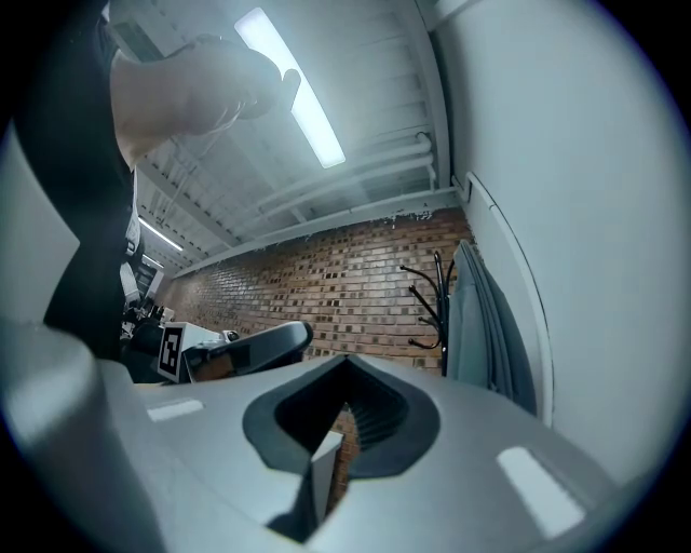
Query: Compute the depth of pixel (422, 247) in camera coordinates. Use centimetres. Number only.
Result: 111.2
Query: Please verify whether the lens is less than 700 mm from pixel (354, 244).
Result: nope
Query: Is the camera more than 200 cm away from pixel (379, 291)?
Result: nope
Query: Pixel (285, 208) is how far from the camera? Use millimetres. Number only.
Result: 1644
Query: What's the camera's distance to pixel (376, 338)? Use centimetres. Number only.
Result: 94.1
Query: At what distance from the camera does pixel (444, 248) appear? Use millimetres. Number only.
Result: 1040
